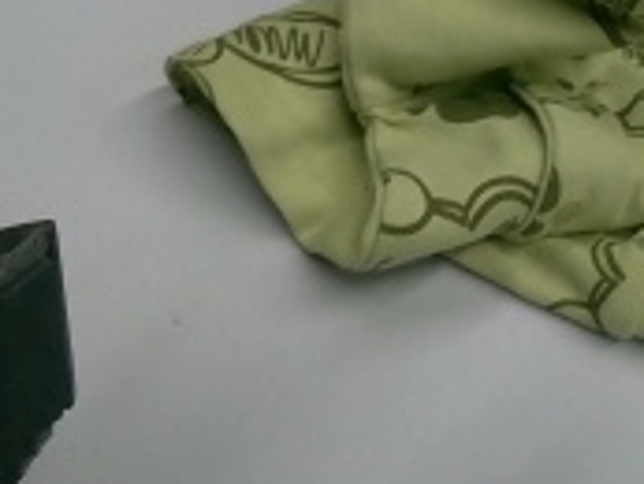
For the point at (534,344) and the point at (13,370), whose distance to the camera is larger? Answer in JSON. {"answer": "point at (534,344)"}
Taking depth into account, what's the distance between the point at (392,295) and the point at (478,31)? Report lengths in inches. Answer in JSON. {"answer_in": 2.8}
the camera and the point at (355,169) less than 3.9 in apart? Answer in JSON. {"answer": false}
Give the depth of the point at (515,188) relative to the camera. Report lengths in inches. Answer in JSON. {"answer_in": 7.6}
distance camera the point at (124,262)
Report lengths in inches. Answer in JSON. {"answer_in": 8.2}
